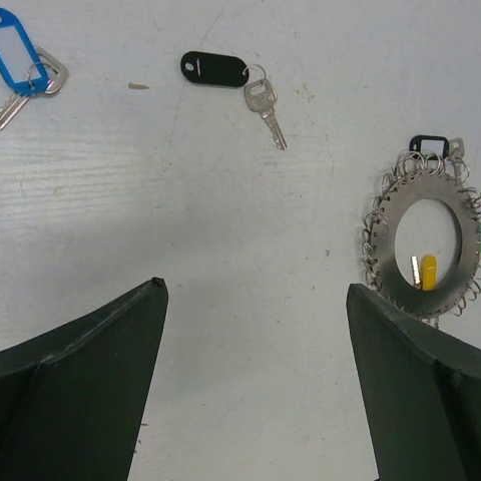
After exchanging the two side halves of this picture, would the right half contain the blue-tagged key located at x=4, y=45? Answer: yes
If the blue-tagged key located at x=4, y=45 were spun around to face directly toward the black-tagged key located at x=214, y=70, which side of the picture would it be facing, right or left? Answer: right
